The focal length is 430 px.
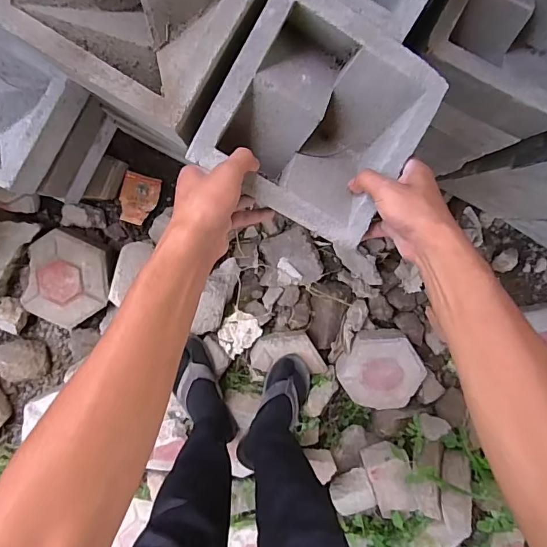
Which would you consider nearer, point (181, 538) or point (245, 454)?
point (181, 538)

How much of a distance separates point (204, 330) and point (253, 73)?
70.4 centimetres

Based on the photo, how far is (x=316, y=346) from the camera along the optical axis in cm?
109.6

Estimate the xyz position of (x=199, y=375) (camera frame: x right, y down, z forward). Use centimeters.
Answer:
(-16.1, 22.0, 96.4)

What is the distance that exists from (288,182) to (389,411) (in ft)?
2.832

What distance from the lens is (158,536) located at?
0.631 m

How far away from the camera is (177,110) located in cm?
39.0

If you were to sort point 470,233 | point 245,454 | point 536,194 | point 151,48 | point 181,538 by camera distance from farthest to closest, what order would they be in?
point 470,233 → point 245,454 → point 536,194 → point 181,538 → point 151,48

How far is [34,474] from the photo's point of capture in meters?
0.259

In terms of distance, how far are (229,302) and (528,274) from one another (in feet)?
2.520

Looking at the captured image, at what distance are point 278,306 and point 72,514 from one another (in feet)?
2.719

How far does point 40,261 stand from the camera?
3.098 feet

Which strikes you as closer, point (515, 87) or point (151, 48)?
point (151, 48)

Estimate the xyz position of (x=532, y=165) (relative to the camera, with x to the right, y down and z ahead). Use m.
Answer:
(0.423, -0.178, 0.701)

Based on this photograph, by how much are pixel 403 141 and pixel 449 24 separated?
0.201 meters

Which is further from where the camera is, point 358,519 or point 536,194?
point 358,519

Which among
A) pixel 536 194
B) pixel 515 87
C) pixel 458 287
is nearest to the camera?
pixel 458 287

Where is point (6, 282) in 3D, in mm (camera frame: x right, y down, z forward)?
(-591, 19, 961)

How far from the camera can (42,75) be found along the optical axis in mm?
636

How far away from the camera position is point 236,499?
1.139 metres

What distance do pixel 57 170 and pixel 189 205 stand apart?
487mm

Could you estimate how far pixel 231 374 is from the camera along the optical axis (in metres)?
1.071

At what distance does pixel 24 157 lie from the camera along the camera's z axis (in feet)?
2.035
